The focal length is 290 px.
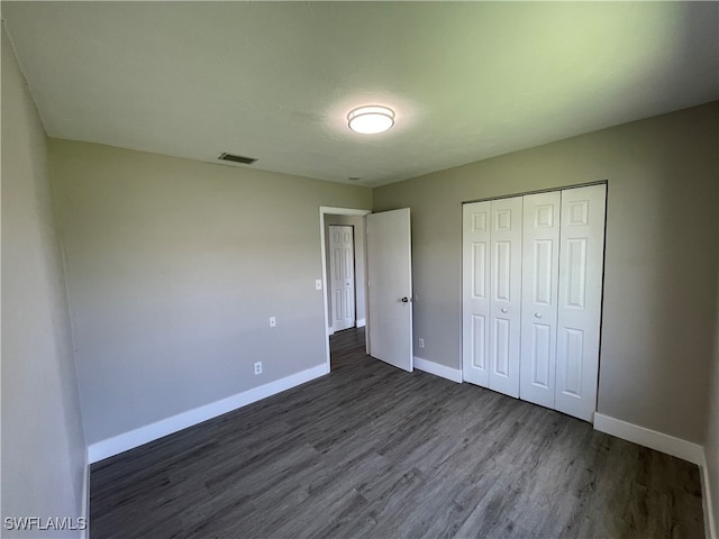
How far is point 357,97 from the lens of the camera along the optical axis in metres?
1.62

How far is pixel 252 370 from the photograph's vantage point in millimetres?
3014

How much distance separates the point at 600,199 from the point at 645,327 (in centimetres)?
100

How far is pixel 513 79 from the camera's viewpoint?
150cm

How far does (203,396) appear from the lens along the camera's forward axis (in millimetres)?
2711

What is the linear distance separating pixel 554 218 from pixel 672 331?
1.11 m

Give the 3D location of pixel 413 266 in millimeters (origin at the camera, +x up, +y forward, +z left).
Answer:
(35, 3664, -683)

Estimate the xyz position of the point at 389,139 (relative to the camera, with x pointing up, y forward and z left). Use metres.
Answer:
(1.01, 2.27, -0.23)

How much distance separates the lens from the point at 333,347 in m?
4.66

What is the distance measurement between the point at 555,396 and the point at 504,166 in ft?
7.10

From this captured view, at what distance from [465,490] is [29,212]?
2723 millimetres

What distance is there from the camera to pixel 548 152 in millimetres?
2498

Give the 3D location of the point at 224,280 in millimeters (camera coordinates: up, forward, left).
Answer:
(-103, 2811, 1301)

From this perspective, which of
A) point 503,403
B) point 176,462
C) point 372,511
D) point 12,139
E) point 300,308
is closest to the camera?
point 12,139

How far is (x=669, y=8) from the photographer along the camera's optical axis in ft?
3.53

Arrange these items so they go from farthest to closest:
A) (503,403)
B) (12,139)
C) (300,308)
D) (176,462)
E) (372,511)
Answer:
(300,308) → (503,403) → (176,462) → (372,511) → (12,139)

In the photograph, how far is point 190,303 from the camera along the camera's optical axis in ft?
8.58

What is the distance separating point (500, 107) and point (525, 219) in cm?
123

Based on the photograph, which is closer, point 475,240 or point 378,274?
point 475,240

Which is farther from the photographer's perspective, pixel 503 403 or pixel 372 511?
pixel 503 403

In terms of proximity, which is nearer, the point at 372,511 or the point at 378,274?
the point at 372,511

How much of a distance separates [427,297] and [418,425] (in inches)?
57.9

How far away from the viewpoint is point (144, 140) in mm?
2141
